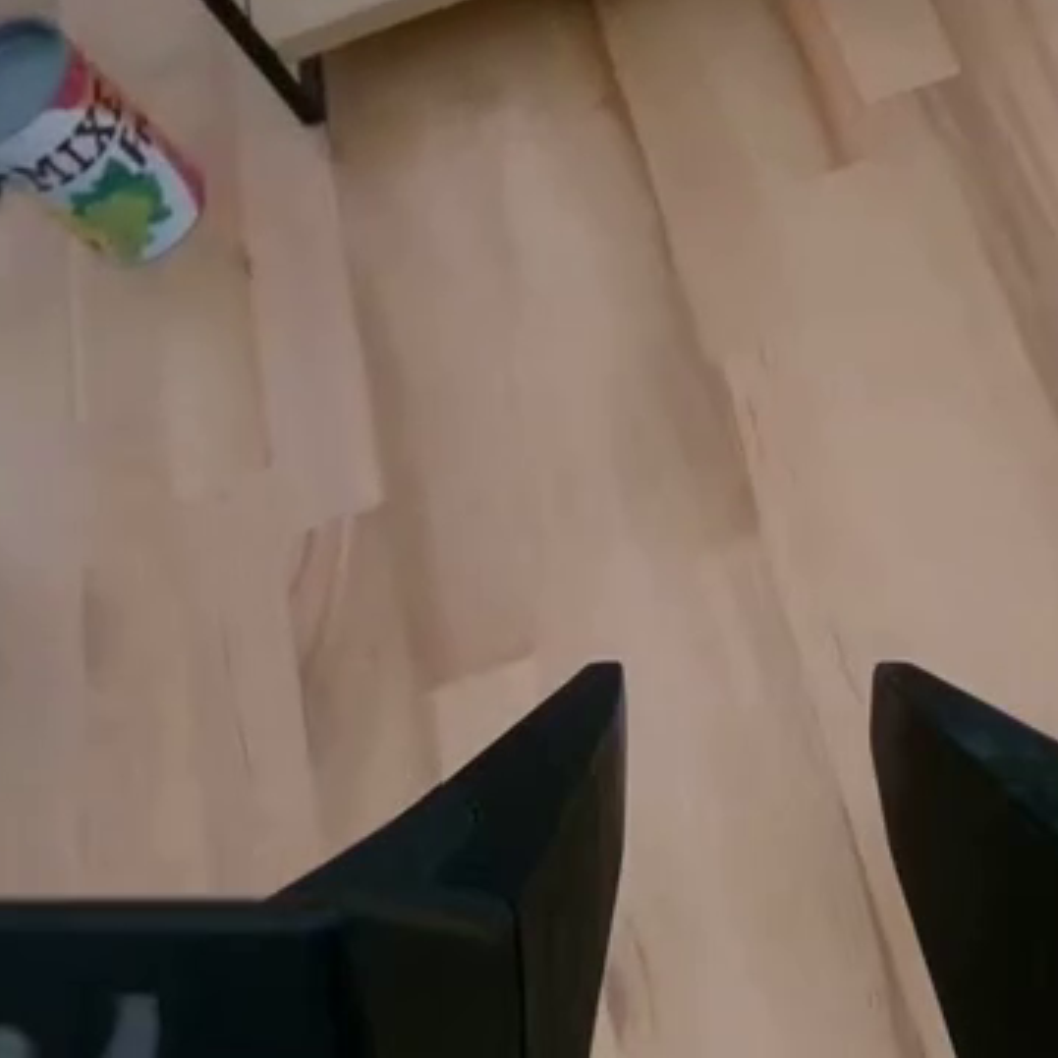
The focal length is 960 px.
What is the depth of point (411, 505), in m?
0.38
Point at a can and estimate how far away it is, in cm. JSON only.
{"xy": [33, 113], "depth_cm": 37.5}
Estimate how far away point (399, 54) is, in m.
0.46
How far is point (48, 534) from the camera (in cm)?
41.2
